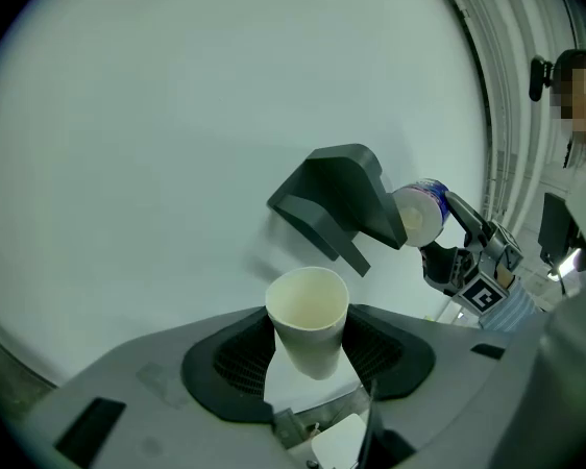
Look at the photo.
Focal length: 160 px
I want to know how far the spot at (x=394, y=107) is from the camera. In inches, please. 8.3 in or so.
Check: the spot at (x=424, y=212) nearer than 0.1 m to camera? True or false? false
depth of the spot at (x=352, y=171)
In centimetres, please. 14.2 cm.
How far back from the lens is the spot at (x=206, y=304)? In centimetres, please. I'd say 21.0 cm.
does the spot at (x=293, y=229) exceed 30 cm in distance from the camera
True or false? false
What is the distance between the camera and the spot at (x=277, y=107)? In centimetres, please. It's about 15.5 cm away.
